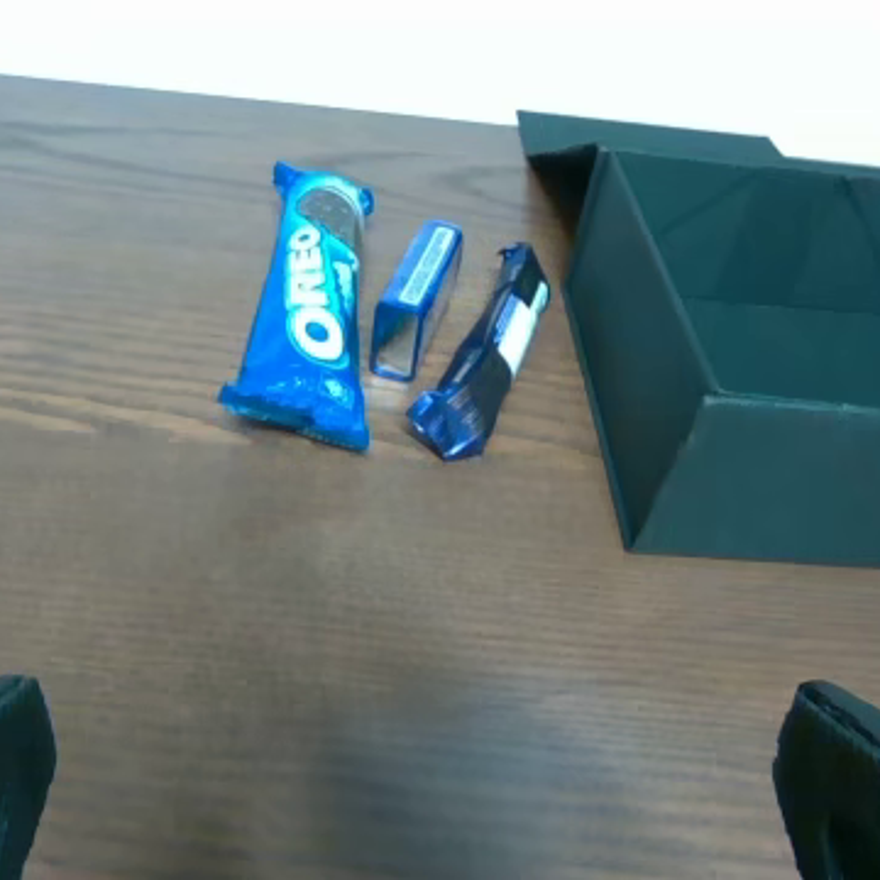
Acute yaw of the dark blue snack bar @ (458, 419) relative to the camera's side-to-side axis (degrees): 69
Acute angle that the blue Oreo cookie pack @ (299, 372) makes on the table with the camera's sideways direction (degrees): 89
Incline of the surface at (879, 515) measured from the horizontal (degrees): 87
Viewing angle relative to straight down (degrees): 46
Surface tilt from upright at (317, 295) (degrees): 81
